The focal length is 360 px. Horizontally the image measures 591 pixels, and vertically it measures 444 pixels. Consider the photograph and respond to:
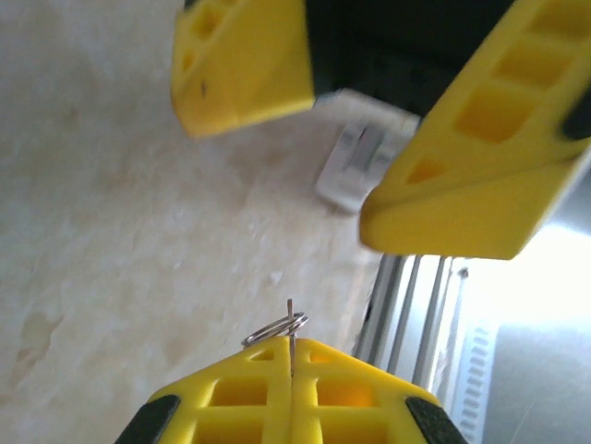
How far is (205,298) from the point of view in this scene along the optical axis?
1.139ft

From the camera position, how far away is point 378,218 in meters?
0.068

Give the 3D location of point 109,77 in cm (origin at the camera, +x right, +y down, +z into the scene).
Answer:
(-19.5, -16.0, 38.9)

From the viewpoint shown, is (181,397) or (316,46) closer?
(181,397)

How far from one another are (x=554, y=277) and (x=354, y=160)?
294 mm

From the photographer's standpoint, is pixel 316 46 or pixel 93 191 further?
pixel 93 191

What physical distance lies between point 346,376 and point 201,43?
9.5 cm

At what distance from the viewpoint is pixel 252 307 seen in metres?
0.355

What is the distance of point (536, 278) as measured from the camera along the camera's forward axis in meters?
0.441

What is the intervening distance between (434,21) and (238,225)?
286 mm

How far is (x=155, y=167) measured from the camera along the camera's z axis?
37.3cm

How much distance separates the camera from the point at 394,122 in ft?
1.511

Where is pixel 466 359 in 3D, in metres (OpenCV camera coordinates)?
(0.192, 0.145, 0.390)

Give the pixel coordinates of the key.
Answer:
[291,326]

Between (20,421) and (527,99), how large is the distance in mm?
385

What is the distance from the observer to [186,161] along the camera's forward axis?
383 millimetres

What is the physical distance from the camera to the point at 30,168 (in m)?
0.344

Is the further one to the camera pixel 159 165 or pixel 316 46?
pixel 159 165
